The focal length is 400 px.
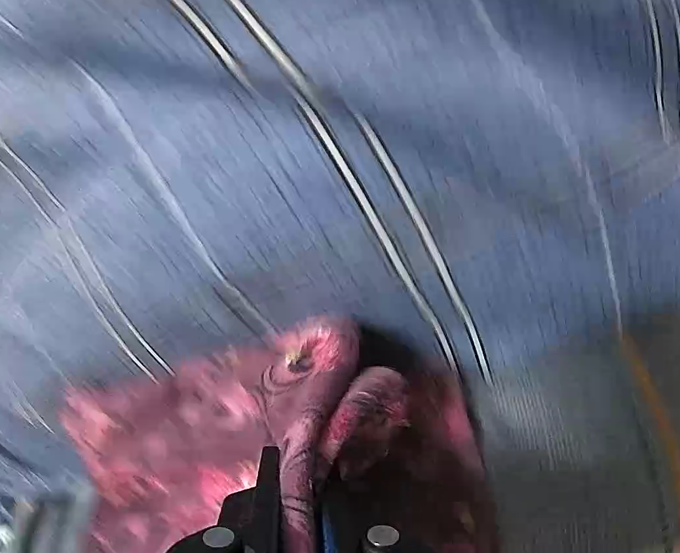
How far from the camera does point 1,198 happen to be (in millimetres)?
183

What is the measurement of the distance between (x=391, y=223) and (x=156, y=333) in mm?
139

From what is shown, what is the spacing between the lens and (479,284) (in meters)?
0.166

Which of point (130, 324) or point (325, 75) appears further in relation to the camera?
point (130, 324)

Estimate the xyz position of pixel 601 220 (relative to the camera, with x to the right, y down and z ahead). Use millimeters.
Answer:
(110, -29, 144)

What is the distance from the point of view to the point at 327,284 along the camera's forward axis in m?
0.178

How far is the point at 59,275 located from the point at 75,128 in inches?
3.64

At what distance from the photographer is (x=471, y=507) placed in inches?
5.22

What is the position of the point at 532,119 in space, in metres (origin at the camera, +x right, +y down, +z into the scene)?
(0.074, -0.062, 0.134)

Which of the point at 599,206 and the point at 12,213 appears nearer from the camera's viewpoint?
the point at 599,206

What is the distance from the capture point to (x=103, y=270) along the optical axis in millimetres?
193

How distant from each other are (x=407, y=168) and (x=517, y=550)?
14.9cm

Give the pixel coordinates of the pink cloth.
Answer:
[221,429]

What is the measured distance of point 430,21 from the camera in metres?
0.124

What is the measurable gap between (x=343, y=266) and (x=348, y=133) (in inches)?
2.21

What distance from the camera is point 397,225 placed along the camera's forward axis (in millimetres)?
161

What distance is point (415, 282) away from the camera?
171mm
